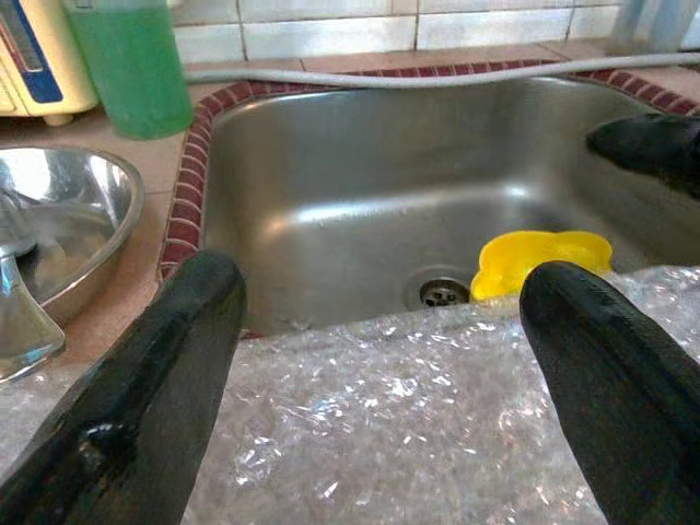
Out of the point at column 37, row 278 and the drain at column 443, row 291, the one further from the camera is the drain at column 443, row 291.
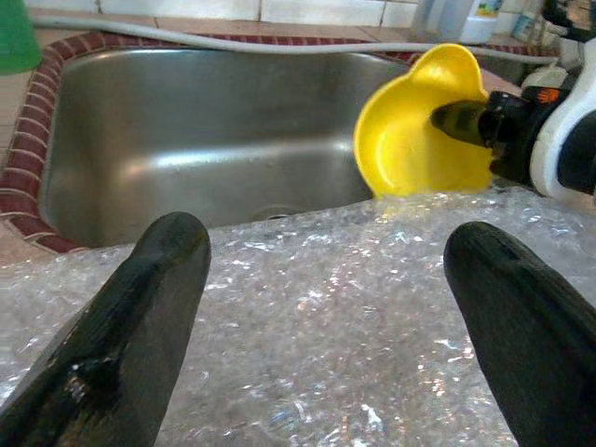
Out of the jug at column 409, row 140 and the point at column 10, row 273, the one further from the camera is the jug at column 409, row 140.
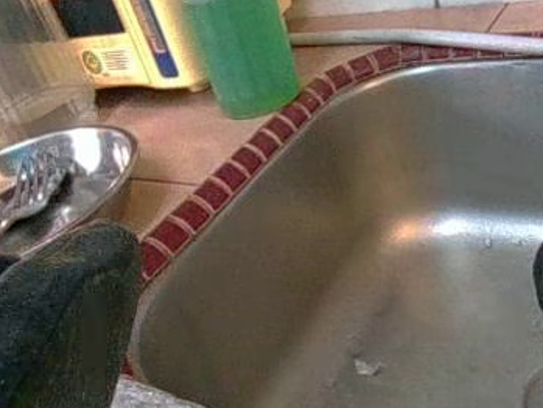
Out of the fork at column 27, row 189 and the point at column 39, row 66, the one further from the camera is the point at column 39, row 66.
